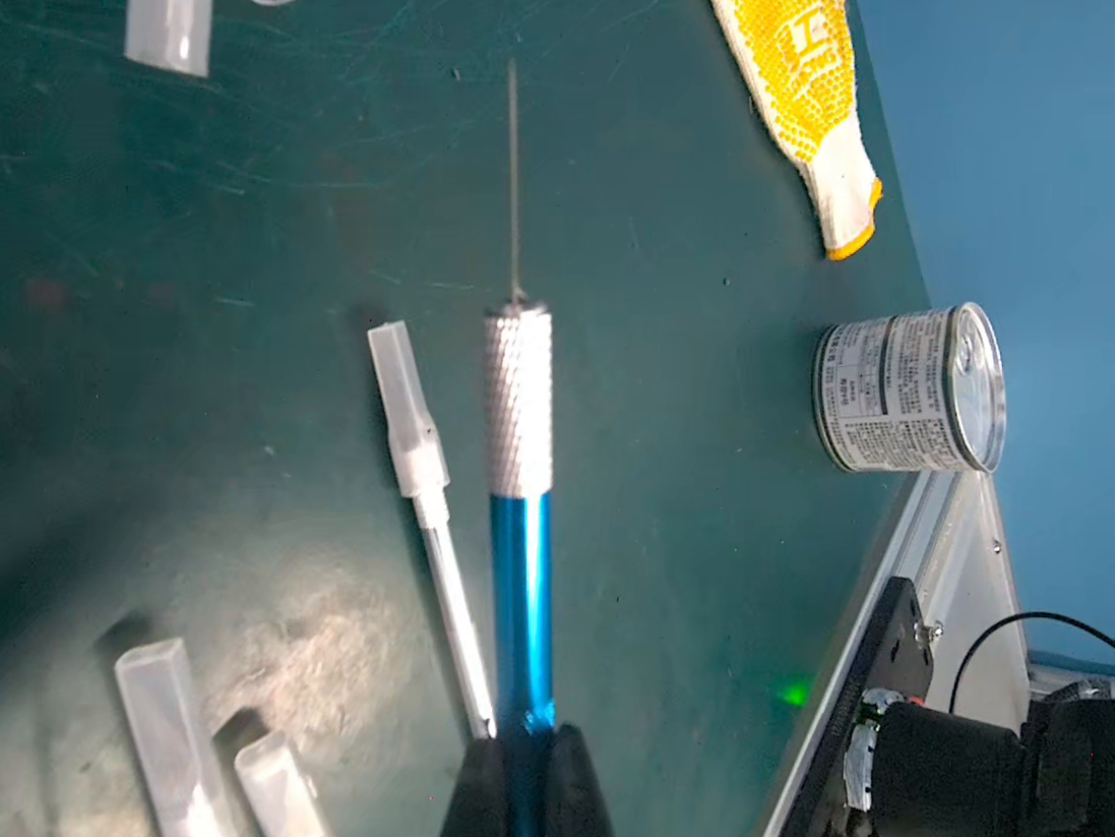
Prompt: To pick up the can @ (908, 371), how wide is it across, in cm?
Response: About 8.7 cm

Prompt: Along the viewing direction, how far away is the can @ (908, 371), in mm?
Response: About 307 mm

